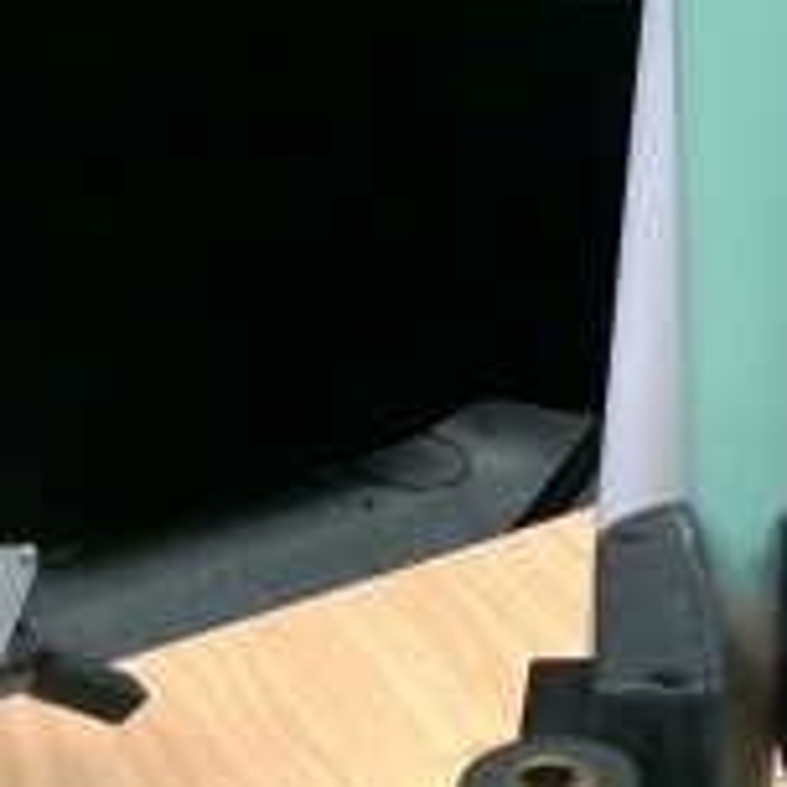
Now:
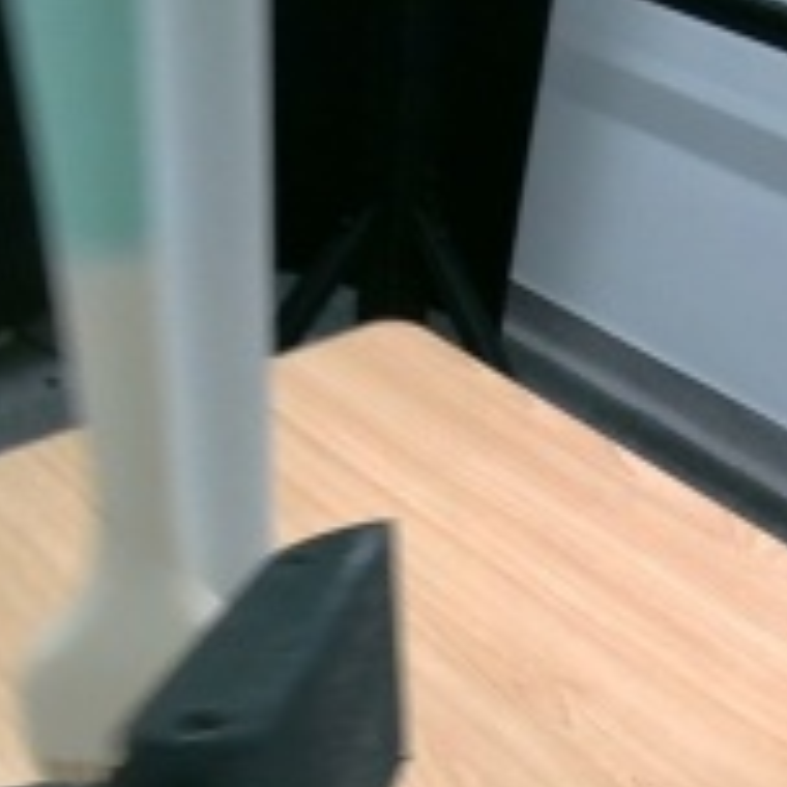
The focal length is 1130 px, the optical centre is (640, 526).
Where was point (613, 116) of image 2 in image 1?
out of view
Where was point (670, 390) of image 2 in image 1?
out of view
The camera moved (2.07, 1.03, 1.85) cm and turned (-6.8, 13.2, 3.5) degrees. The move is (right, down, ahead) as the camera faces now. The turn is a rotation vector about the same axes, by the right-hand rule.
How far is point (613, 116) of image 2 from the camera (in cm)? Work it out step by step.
In image 1: out of view, so can't triangulate
Depth ≈ 172.9 cm
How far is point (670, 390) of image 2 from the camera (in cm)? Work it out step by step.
In image 1: out of view, so can't triangulate
Depth ≈ 186.8 cm
